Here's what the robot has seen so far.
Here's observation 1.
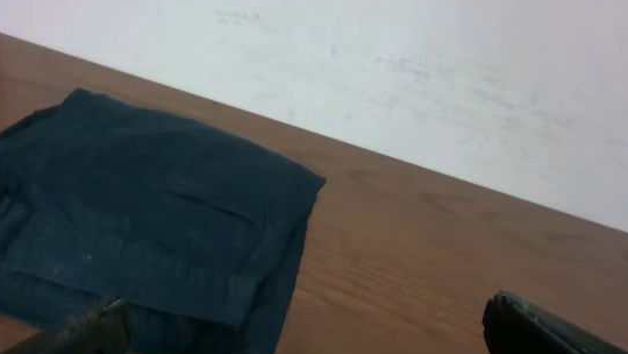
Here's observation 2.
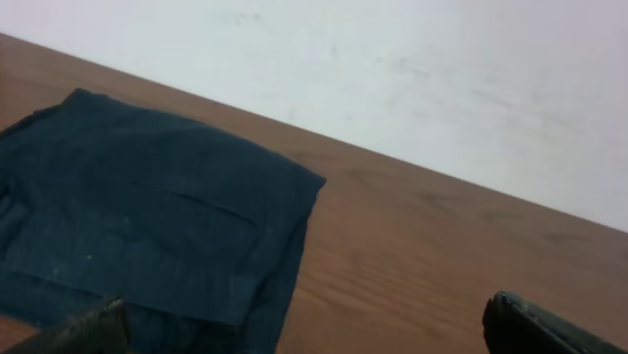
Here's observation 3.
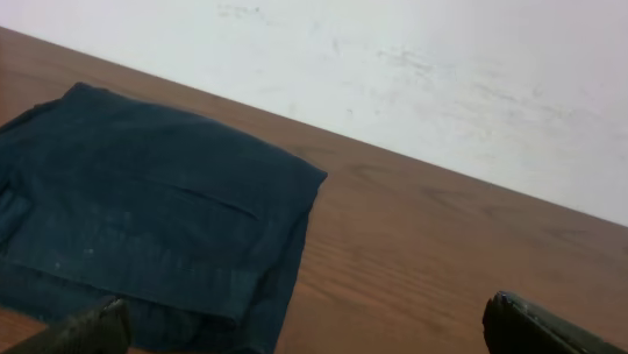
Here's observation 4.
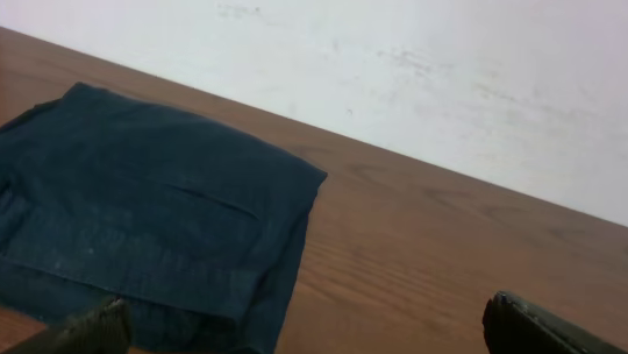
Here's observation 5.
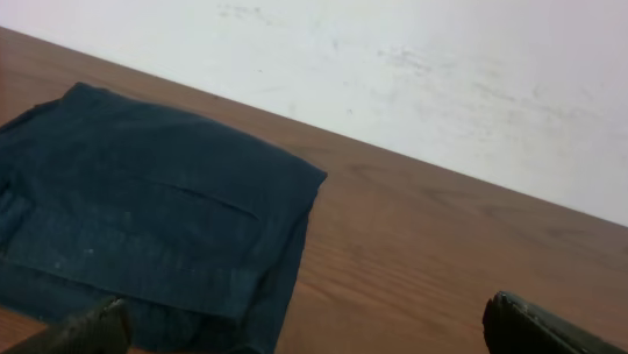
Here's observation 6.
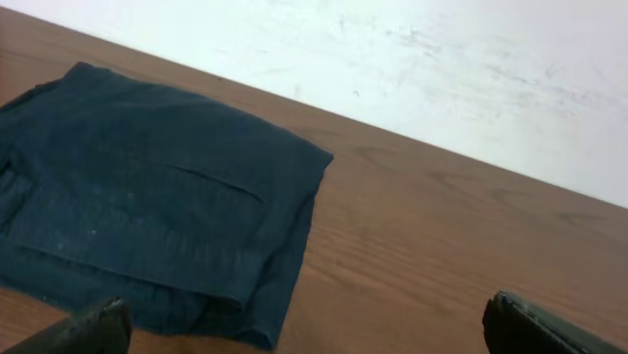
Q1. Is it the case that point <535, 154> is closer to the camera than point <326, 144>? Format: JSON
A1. {"answer": false}

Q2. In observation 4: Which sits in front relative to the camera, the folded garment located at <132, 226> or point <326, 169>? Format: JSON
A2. {"answer": "folded garment located at <132, 226>"}

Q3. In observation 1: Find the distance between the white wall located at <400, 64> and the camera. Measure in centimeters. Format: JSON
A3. {"answer_cm": 54.8}

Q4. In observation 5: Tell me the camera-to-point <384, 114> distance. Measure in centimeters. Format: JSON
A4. {"answer_cm": 58.9}

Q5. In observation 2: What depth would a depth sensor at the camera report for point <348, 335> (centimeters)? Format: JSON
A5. {"answer_cm": 29.9}

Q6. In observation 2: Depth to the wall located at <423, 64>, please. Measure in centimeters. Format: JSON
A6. {"answer_cm": 54.5}

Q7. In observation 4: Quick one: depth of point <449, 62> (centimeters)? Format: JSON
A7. {"answer_cm": 54.1}

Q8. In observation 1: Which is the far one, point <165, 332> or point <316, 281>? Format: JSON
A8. {"answer": "point <316, 281>"}

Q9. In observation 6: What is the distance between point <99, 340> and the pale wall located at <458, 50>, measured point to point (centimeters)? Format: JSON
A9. {"answer_cm": 55.7}

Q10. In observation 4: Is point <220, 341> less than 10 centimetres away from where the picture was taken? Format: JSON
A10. {"answer": false}

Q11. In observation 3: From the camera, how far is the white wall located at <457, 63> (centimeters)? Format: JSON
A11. {"answer_cm": 54.1}

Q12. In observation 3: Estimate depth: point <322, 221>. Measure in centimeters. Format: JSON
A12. {"answer_cm": 40.8}

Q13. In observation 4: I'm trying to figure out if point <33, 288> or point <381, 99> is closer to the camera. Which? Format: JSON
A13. {"answer": "point <33, 288>"}

